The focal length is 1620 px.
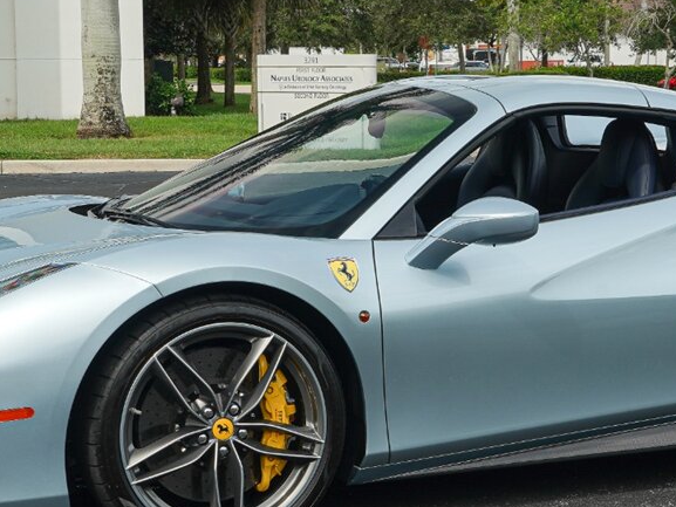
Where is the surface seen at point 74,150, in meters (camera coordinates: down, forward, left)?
(-1.26, 20.07, 3.22)

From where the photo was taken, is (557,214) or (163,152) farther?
(163,152)

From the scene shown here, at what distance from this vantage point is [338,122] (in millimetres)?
5218

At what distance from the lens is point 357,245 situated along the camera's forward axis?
4482mm

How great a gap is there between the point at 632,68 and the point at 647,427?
173 feet

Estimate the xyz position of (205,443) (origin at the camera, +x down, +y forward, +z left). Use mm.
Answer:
(493, 4227, 343)

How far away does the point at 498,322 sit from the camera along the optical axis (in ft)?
14.7

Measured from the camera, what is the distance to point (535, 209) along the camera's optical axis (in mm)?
4838

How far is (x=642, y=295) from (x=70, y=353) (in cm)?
166

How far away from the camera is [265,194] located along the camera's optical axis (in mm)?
4865

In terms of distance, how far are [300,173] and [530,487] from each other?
47.2 inches

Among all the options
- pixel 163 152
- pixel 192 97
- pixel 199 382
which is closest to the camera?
pixel 199 382

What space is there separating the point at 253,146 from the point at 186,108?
3162 cm

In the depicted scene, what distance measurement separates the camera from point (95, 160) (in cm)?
1843

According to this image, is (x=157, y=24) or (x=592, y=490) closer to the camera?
(x=592, y=490)

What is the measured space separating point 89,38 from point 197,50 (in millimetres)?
21956

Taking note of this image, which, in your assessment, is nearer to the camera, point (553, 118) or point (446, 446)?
point (446, 446)

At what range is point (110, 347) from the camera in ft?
13.6

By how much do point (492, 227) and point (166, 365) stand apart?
0.96m

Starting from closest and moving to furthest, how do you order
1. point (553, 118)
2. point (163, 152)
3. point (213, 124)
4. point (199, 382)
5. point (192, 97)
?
point (199, 382) < point (553, 118) < point (163, 152) < point (213, 124) < point (192, 97)

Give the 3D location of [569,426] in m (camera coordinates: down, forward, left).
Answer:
(0.50, 4.64, -0.67)

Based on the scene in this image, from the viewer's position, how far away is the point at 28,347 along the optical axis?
406 centimetres

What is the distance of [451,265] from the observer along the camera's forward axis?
4.51 m
